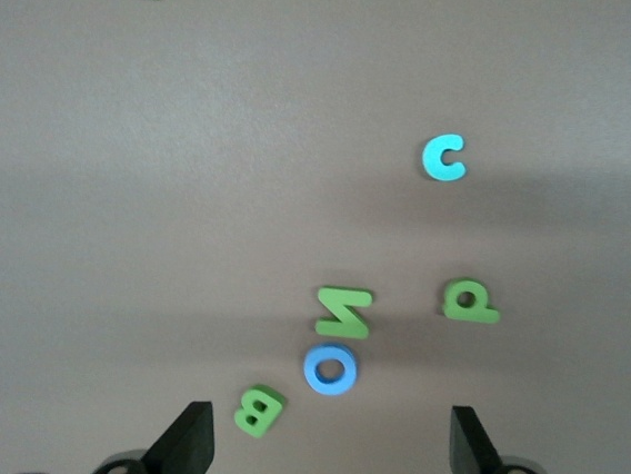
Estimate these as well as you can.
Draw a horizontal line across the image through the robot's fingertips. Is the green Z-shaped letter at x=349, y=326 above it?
Yes.
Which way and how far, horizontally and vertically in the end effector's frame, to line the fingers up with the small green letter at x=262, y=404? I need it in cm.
It's 5.3cm left and 3.9cm down in the gripper's frame.
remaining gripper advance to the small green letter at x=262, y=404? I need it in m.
Approx. 0.113m.
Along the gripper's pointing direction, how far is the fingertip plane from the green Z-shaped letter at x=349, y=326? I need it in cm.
Roughly 9.8cm.
